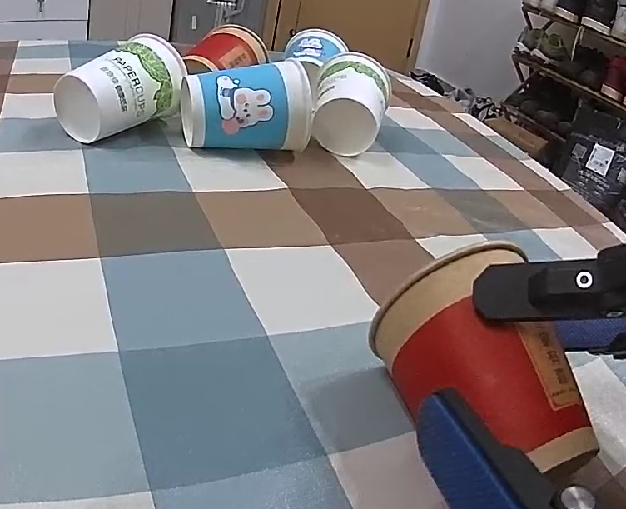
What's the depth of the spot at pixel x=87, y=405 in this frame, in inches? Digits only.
7.6

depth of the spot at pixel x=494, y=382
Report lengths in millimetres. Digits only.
169

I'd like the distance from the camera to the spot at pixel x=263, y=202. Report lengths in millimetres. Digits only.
373

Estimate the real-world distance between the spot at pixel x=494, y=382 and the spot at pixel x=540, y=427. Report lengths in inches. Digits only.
0.9

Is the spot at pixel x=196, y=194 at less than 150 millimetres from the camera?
no

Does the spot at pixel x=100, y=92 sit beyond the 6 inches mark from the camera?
yes

